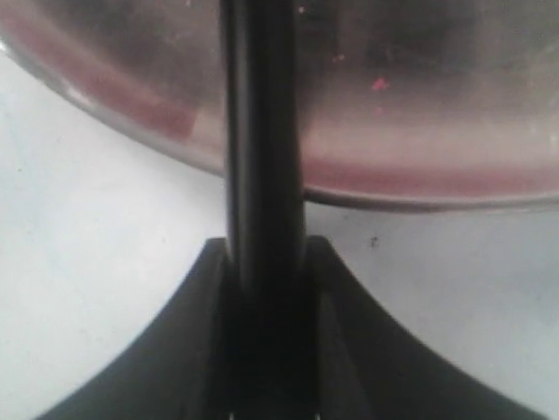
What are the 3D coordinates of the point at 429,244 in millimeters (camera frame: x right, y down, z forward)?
(33, 8, 118)

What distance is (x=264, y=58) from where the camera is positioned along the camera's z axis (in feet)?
0.34

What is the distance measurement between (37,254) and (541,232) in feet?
0.42

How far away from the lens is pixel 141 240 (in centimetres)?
13.7

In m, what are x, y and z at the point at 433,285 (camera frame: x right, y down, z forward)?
(0.035, 0.017, 0.122)

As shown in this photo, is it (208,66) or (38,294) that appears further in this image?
(38,294)

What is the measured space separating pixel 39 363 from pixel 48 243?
0.04 meters

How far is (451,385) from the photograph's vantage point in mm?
68

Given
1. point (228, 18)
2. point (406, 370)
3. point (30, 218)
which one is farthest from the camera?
point (30, 218)

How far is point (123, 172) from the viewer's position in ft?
0.43

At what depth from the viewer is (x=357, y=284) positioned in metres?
0.10

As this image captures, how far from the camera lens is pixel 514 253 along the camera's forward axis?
0.12 meters

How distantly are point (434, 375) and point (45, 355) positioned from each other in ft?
0.42

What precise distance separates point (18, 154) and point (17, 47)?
3.1 centimetres

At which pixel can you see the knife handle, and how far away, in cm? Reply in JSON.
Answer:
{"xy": [260, 98], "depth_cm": 10.3}

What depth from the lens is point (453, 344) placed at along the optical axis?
0.415 feet

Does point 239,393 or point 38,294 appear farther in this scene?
point 38,294

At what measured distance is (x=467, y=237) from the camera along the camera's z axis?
0.381 feet
